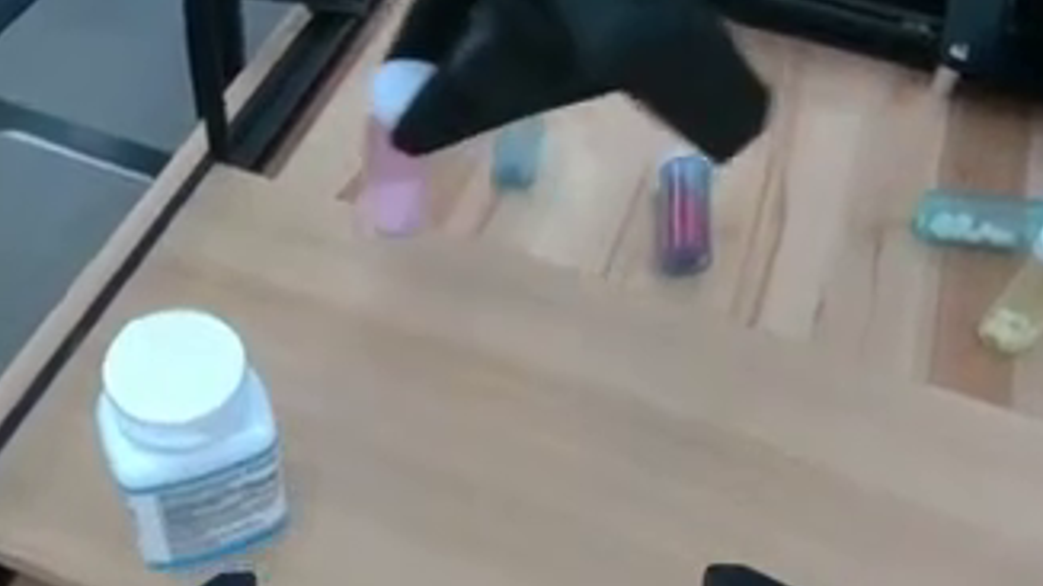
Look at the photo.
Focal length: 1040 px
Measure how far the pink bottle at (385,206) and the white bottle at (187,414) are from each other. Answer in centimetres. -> About 14 centimetres, straight-line.
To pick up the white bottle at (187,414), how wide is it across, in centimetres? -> Best guess: 5 centimetres.
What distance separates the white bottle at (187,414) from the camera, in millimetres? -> Estimated at 275 millimetres.
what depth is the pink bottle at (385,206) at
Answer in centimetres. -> 38 centimetres from the camera.
